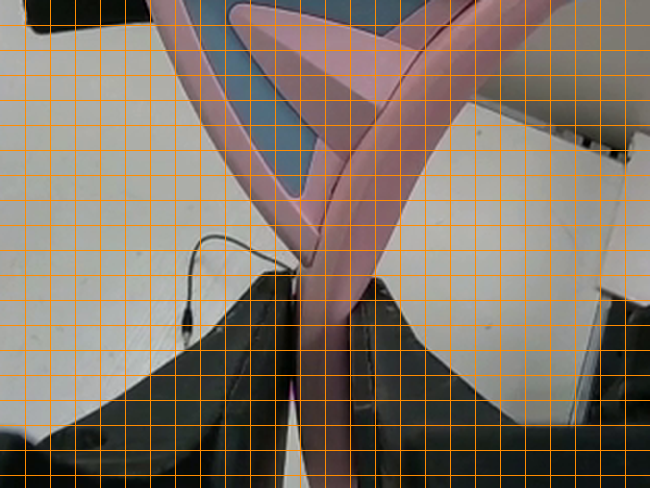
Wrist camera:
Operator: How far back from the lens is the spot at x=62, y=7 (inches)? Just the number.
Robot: 9.4
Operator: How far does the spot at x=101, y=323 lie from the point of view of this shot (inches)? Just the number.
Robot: 24.9
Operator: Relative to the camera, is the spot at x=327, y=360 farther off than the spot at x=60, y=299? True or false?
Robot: false
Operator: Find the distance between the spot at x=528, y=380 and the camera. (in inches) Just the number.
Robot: 25.7
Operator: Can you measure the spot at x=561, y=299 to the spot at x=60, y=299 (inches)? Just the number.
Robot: 16.4
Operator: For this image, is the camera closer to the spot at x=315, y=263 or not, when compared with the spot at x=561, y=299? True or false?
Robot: true
